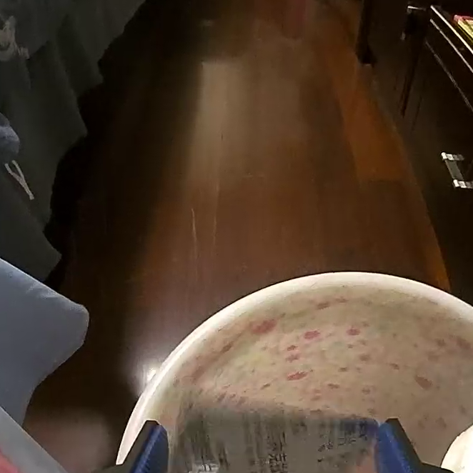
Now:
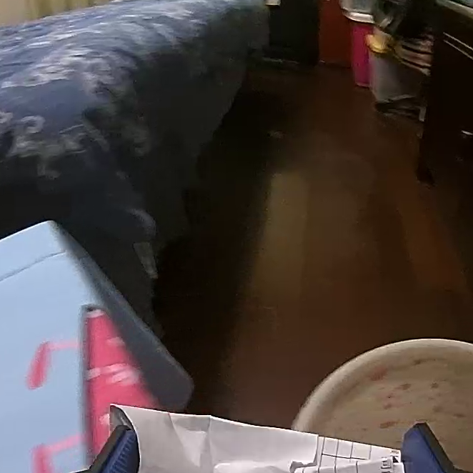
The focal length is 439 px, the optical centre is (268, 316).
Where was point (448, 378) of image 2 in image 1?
[373, 323]
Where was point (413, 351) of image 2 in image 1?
[315, 292]
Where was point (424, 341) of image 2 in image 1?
[335, 277]
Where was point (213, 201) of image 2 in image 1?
[129, 97]
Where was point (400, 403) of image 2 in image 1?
[308, 352]
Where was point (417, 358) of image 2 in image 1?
[322, 301]
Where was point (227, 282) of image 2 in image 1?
[141, 186]
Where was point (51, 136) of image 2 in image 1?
out of view
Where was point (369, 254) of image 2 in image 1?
[302, 143]
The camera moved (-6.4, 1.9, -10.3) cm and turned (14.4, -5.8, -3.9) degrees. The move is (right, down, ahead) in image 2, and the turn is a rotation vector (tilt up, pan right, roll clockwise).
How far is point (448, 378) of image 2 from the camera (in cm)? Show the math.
In image 1: (373, 323)
Lens distortion: too large to triangulate
Estimated depth: about 33.0 cm
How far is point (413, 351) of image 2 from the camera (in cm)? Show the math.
In image 1: (315, 292)
Lens distortion: too large to triangulate
Estimated depth: about 31.3 cm
